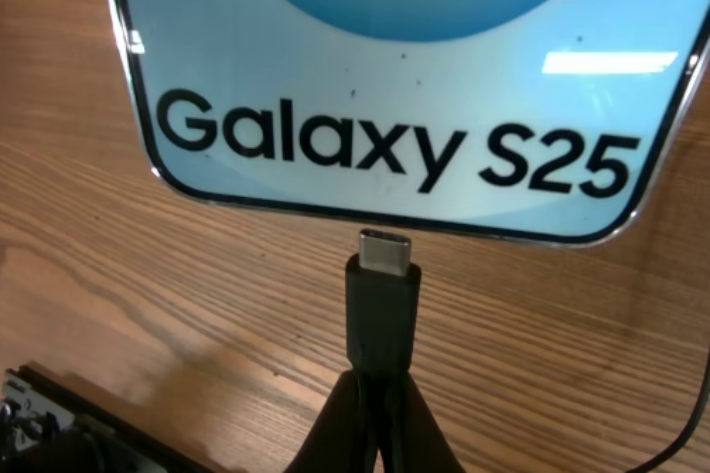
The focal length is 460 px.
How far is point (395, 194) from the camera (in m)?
0.06
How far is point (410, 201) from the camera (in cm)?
6.4
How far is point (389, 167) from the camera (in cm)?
6.2
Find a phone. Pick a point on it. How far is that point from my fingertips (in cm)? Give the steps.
Where the fingertips would meet: at (376, 392), depth ≈ 9.5 cm
Phone: at (440, 99), depth ≈ 5.7 cm
Ahead = object depth − fingertip depth = 5.7 − 9.5 = -3.8 cm
Right of the fingertips ≈ 0.8 cm
Down from the fingertips ≈ -5.0 cm
Straight-line distance = √(ahead² + right² + down²) = √((-3.8)² + 0.8² + (-5.0)²) = 6.3 cm
